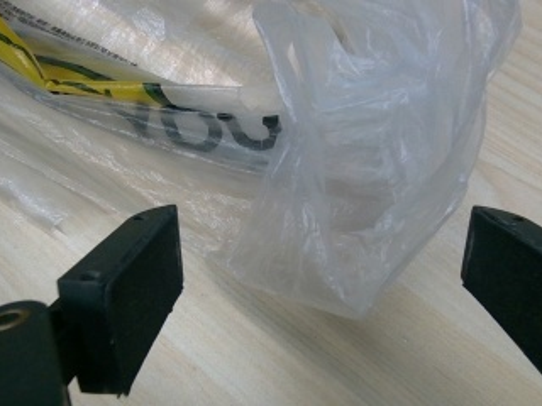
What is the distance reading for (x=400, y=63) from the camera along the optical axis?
18.8 cm

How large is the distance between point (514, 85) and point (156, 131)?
0.590 ft

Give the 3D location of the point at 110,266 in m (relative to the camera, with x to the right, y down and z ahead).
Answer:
(-0.030, 0.012, 0.070)

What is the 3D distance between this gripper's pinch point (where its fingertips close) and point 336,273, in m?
0.057

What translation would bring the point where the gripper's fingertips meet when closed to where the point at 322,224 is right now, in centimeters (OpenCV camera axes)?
(0.9, 0.3, 5.6)

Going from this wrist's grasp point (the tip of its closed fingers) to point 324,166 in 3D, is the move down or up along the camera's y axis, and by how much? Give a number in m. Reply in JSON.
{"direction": "up", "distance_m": 0.024}

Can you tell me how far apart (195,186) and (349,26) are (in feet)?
0.389

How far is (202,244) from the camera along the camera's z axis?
0.172 metres

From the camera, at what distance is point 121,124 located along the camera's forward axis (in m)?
0.187

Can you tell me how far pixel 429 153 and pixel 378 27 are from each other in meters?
0.075

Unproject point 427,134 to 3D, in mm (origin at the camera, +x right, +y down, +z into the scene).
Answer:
(77, -34, 177)

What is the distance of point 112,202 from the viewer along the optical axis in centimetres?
18.2

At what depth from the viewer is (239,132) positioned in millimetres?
179

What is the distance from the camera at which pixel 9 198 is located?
18.8 cm

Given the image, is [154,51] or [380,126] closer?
[380,126]

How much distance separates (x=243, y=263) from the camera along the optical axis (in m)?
0.168

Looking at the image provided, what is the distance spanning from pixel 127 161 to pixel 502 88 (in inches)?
7.50

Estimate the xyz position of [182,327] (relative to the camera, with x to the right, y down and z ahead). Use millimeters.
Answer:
(-39, 55, 163)

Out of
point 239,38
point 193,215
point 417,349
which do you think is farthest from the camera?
point 239,38

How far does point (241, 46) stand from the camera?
0.197 m

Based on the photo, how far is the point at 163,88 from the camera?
0.178 meters

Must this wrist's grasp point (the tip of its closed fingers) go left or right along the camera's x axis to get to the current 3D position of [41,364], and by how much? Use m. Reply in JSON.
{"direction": "left", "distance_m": 0.047}

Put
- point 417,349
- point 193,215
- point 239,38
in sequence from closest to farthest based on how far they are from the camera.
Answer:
1. point 417,349
2. point 193,215
3. point 239,38

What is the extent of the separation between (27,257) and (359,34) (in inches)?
7.86

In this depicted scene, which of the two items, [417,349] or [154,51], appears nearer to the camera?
[417,349]
